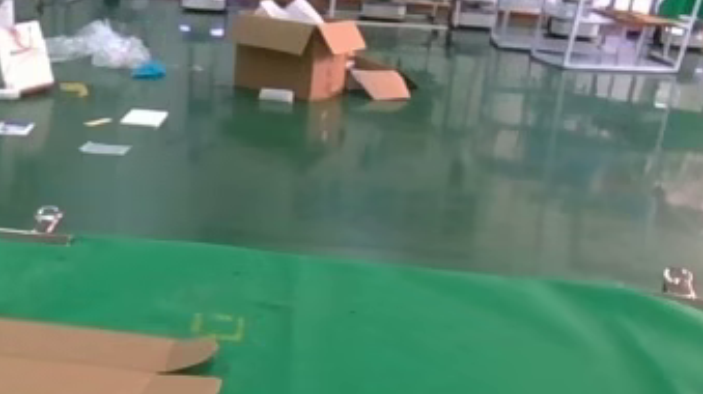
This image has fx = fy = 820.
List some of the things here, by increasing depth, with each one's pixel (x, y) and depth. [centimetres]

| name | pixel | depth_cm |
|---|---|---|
| small brown cardboard piece | [301, 59] | 395.2 |
| clear plastic bag | [98, 42] | 464.4 |

